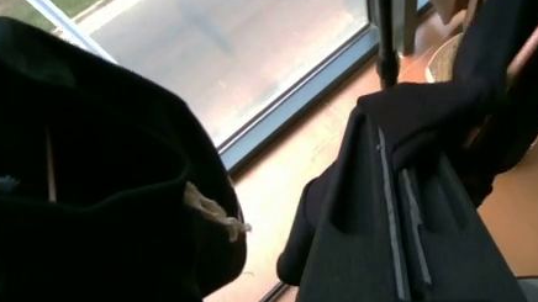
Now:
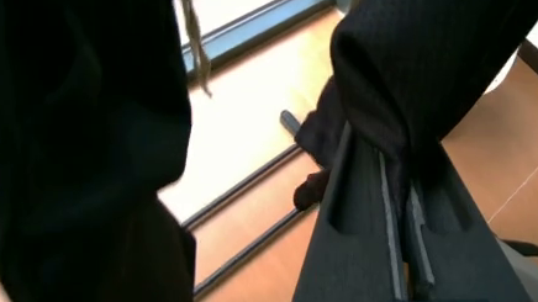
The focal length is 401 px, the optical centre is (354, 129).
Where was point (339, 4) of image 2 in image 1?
[394, 42]
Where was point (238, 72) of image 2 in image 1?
[306, 131]
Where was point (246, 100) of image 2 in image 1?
[316, 158]
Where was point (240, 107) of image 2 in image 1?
[311, 167]
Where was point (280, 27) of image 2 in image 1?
[339, 81]
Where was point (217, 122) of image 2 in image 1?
[293, 184]
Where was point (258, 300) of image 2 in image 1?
out of view
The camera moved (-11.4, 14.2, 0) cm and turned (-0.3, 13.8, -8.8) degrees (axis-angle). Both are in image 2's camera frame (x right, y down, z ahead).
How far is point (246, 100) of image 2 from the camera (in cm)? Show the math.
Same point in image 1: (316, 158)
Lens distortion: small
With the camera's turn undone = (316, 158) rotated by (0.3, -13.8, 8.8) degrees = (211, 143)
Shift in y = 143 - 100 = 43 px
Pixels from centre = 143 - 129 = 14 px
Depth = (focal length * move down - pixels from centre * move ahead) / shift = (401 * 14.2 - 14 * 0) / 43 = (5694.2 - 0) / 43 = 5694.2 / 43 = 132.4 cm
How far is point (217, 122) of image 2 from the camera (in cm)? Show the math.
Same point in image 1: (293, 184)
Lens distortion: small
With the camera's turn undone = (293, 184) rotated by (0.3, -13.8, 8.8) degrees = (180, 167)
Shift in y = 167 - 122 = 45 px
Pixels from centre = 167 - 129 = 38 px
Depth = (focal length * move down - pixels from centre * move ahead) / shift = (401 * 14.2 - 38 * 0) / 45 = (5694.2 - 0) / 45 = 5694.2 / 45 = 126.5 cm
